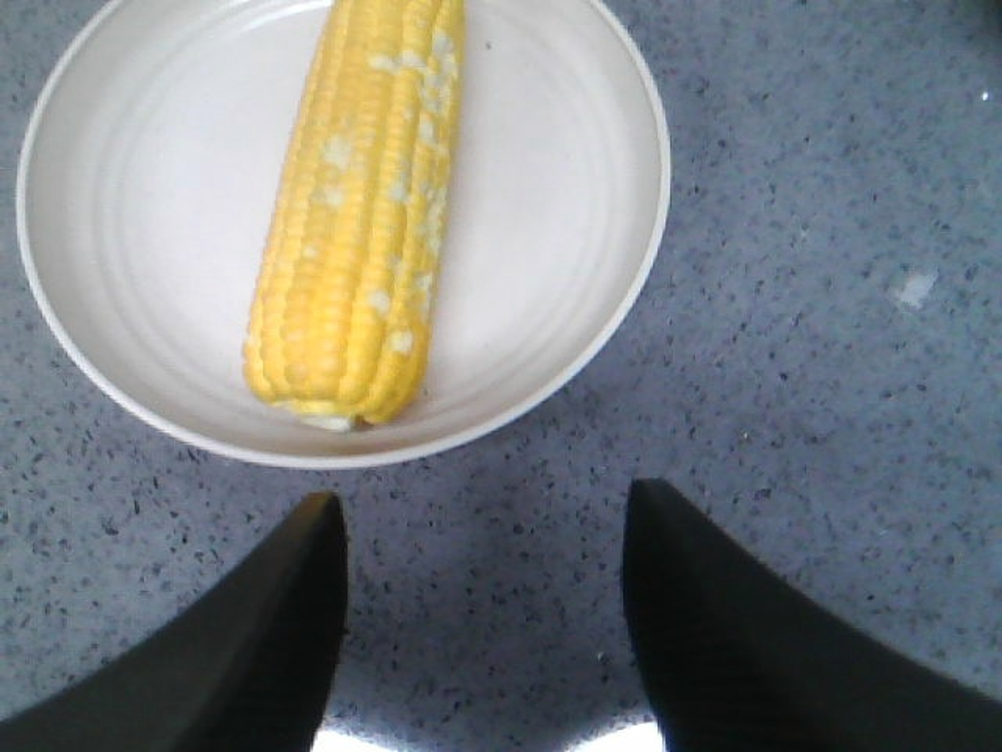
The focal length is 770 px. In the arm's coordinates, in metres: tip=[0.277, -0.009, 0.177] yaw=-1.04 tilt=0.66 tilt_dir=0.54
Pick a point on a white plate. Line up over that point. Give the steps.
White plate: pixel (548, 188)
Going straight down, the gripper lands at: (478, 550)
Gap right in the image ≈ 0.022 m
Gap up in the image ≈ 0.113 m
Image right, in the arm's axes = (cos(yaw), sin(yaw)) = (cos(-1.04), sin(-1.04)) = (0.506, -0.862)
Image up, in the arm's axes = (-sin(yaw), cos(yaw)) = (0.862, 0.506)
Move = gap right × image right + gap up × image up = 0.022 × (0.506, -0.862) + 0.113 × (0.862, 0.506) = (0.109, 0.038) m
New position = tip + move = (0.277, -0.009) + (0.109, 0.038) = (0.386, 0.029) m
Distance to move = √(0.109² + 0.038²) = 0.115 m
Lined up to begin with (within 0.02 m)? 0.115 ≥ 0.02, so no
